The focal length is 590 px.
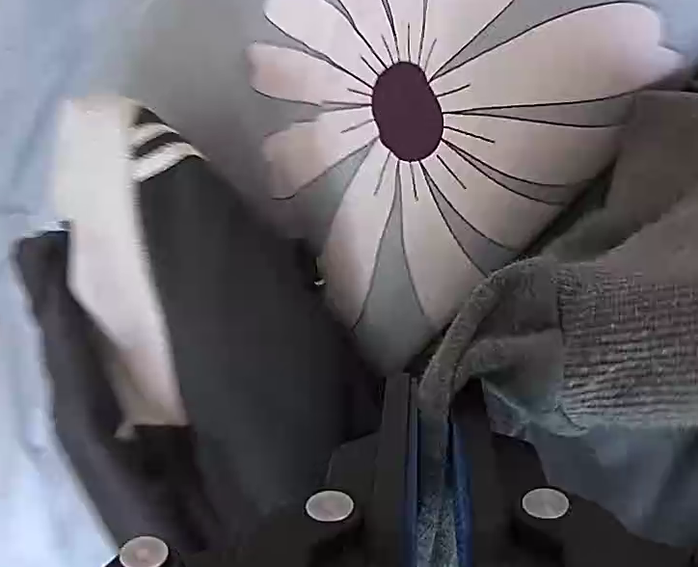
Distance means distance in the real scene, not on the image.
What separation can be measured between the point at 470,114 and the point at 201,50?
0.218 metres

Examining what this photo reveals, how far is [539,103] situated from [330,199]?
10.8cm

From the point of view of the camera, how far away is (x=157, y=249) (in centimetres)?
28.2

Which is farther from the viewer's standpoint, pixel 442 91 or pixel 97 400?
pixel 97 400

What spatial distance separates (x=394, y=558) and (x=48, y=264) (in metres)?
0.353

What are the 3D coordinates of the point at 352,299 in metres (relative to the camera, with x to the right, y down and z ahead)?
(0.001, 0.007, 0.259)

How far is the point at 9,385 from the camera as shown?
53.6cm

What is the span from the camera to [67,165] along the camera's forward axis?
314mm

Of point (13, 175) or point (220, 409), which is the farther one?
point (13, 175)

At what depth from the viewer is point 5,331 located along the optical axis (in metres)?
0.540

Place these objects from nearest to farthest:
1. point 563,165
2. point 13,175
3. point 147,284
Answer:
point 563,165 < point 147,284 < point 13,175

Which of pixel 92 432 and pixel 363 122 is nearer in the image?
pixel 363 122

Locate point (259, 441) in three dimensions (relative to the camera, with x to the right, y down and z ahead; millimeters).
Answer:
(-40, 70, 255)

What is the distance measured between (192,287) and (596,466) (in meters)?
0.187

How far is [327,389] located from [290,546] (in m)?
0.173

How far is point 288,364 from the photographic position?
0.807 ft

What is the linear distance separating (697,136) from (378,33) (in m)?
0.139

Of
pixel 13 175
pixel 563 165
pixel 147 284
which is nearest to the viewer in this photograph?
pixel 563 165

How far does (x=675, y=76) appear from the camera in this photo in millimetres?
171

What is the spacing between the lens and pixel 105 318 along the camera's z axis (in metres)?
0.322

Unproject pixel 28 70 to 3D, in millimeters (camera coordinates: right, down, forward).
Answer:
(-398, -245, 615)

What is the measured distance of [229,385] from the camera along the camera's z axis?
26.3cm

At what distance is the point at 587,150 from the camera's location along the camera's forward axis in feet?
0.627
